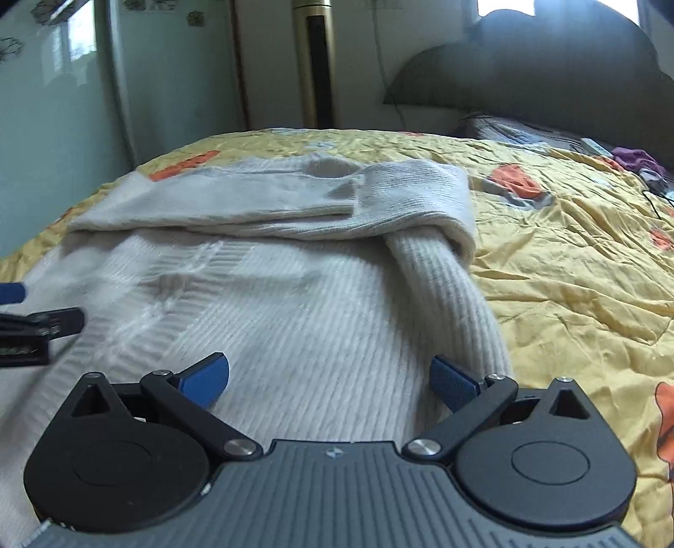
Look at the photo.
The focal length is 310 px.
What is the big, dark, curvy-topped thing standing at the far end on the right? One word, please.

Headboard

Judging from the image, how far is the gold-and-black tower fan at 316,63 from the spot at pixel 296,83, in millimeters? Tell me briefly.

Close to 547 millimeters.

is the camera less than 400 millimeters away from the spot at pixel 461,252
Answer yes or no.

Yes.

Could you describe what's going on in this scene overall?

A whitish ribbed knit garment lies partly folded on a bed with a rumpled yellow patterned sheet. A dark headboard, a pale glossy surface and a tall gold-and-black object are visible behind it, while black gripper parts with blue tips show in the foreground.

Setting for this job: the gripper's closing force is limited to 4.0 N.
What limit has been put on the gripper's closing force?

4.0 N

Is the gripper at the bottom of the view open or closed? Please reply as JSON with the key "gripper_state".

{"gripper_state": "open"}

